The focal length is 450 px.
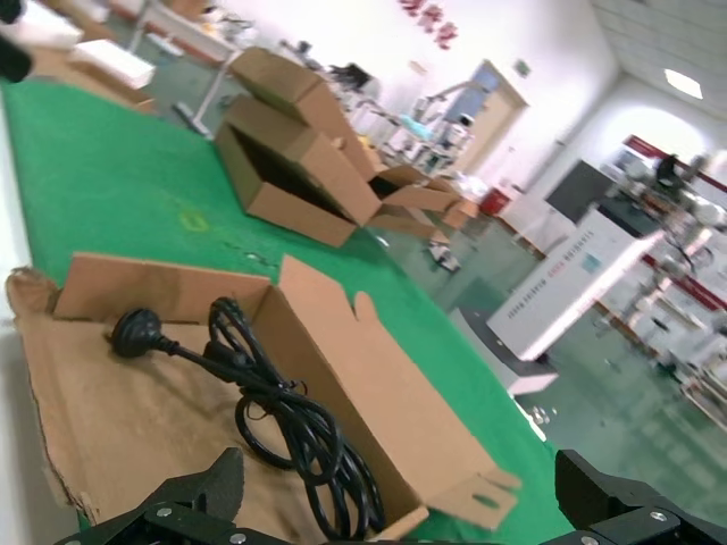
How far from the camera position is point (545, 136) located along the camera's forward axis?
6.78 metres

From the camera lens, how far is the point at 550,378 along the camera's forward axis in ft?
8.44

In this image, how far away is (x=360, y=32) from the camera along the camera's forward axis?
5.04m

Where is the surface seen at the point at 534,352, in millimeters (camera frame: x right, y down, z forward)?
(932, 428, 2456)

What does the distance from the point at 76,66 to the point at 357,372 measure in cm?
181.9

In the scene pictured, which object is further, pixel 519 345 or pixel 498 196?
pixel 498 196

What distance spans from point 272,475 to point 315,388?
3.26 inches

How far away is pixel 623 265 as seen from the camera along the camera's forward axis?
2.22 m

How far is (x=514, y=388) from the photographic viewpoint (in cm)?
229.9

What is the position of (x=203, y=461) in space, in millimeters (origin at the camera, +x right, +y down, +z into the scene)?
(-108, 125, 296)

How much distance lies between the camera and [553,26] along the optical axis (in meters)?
5.90

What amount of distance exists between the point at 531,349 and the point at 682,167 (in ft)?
3.94

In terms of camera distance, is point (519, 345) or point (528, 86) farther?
point (528, 86)

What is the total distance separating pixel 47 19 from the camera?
1644 mm

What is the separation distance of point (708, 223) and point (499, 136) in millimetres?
4878

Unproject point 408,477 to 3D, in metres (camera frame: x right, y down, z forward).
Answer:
(0.032, 0.153, 0.334)

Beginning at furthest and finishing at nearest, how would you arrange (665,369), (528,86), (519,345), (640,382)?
1. (528,86)
2. (665,369)
3. (640,382)
4. (519,345)

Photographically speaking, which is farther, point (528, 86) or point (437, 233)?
point (528, 86)

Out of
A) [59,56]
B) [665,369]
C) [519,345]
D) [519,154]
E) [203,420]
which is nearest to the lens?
[203,420]

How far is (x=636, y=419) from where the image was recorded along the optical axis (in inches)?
150.48

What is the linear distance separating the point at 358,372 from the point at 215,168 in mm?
442

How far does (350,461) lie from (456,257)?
441.9 centimetres

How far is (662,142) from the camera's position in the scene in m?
6.14
